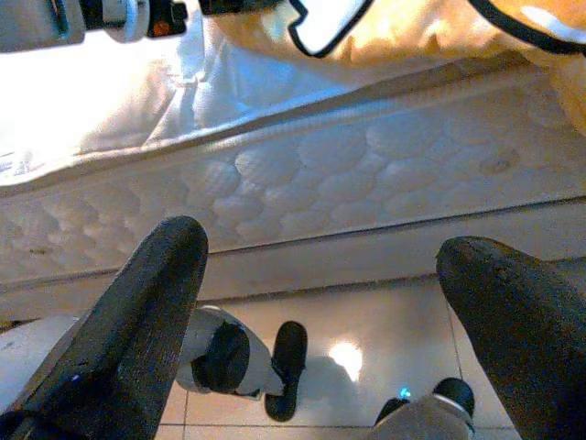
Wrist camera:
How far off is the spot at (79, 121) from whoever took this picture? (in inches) 14
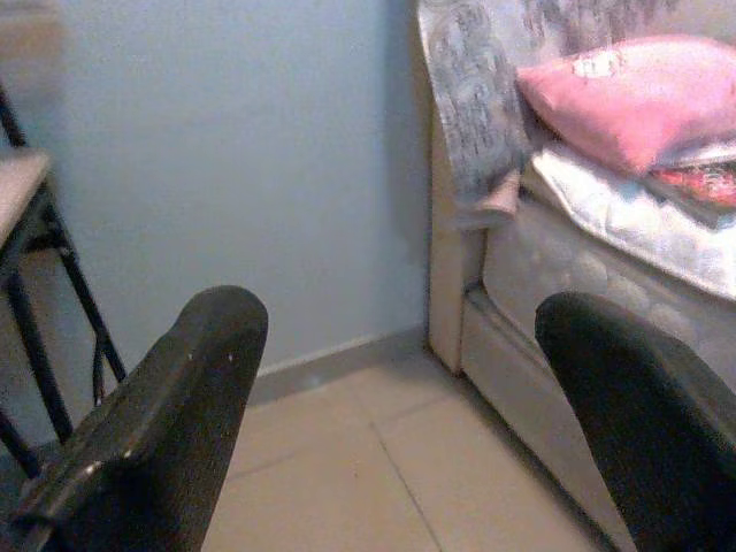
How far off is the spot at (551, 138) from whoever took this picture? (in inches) 32
